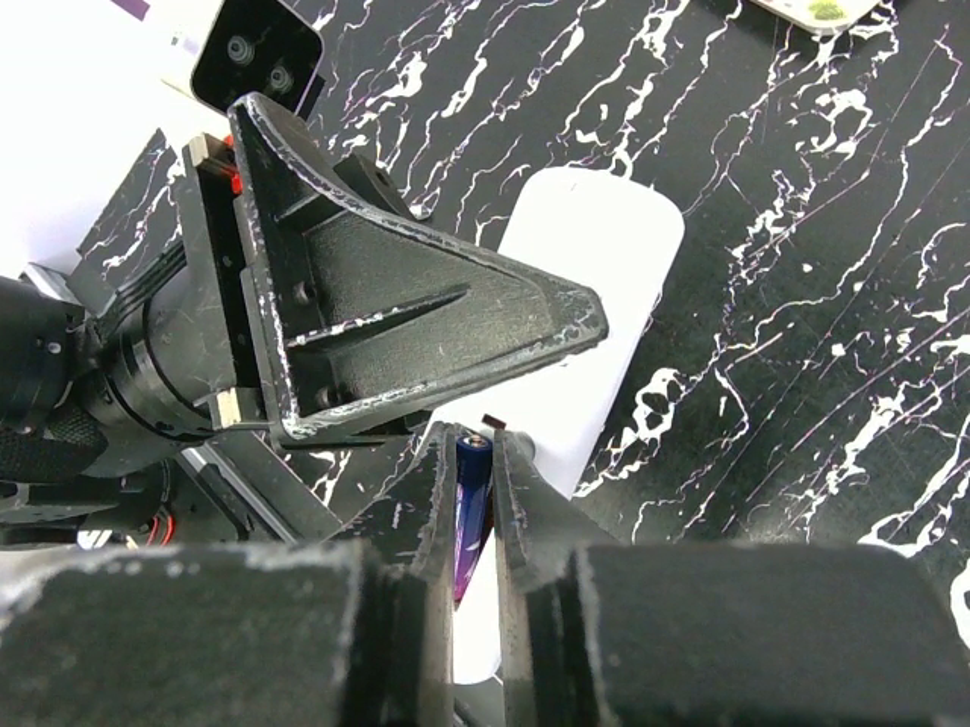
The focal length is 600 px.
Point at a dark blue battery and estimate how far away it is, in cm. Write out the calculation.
Location: (473, 447)
Edges: (472, 573), (474, 435)
Size in the image = sqrt((474 - 472)**2 + (573 - 435)**2) = 138 px
True size ~ 3.4 cm
Distance from the camera = focal length * true size / size in the image = 600 * 3.4 / 138 = 14.8 cm
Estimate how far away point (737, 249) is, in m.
0.341
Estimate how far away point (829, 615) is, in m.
0.033
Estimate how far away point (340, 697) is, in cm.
2.9
